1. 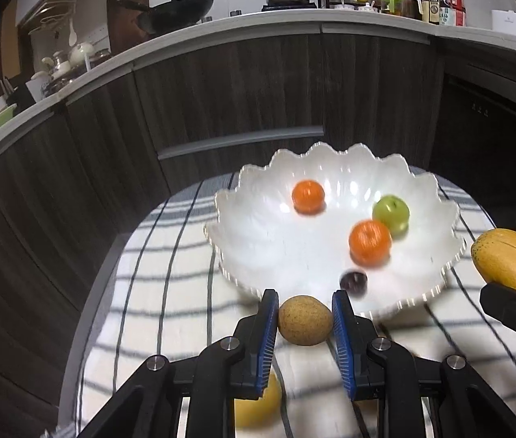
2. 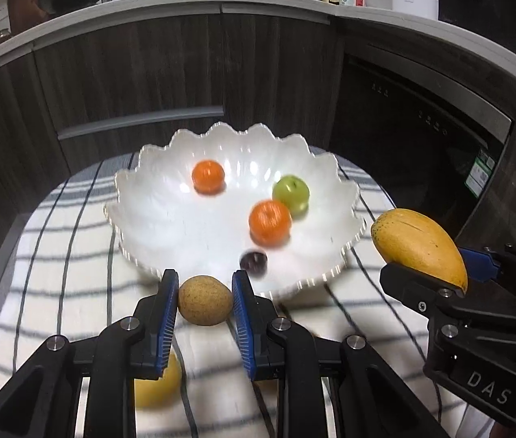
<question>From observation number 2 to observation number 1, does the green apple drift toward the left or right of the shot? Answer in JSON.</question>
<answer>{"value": "right"}</answer>
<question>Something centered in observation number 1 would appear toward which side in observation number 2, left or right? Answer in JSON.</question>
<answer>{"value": "left"}</answer>
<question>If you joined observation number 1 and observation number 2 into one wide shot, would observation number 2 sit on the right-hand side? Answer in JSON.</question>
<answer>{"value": "yes"}</answer>
